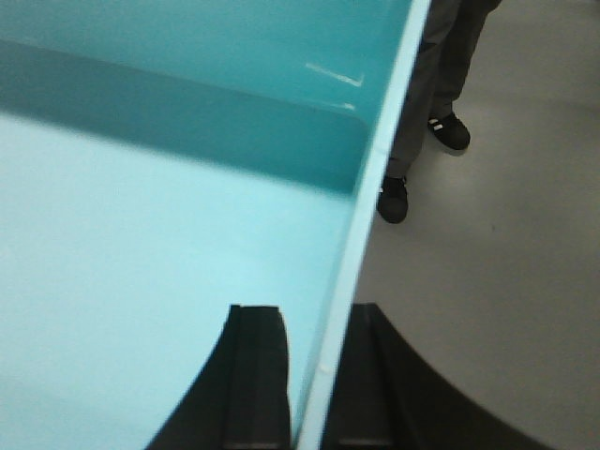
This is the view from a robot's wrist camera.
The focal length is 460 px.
The distance from the camera to the spot at 550,361 is 115.9 centimetres.
The front-to-back separation from the spot at 202,337 back to the spot at 430,300 is 101.7 centimetres.
As far as I can tell, the spot at 428,200 is 138.5 centimetres from the camera.
As the crow flies, the spot at 595,350 to the spot at 297,336 is 121.0 centimetres.
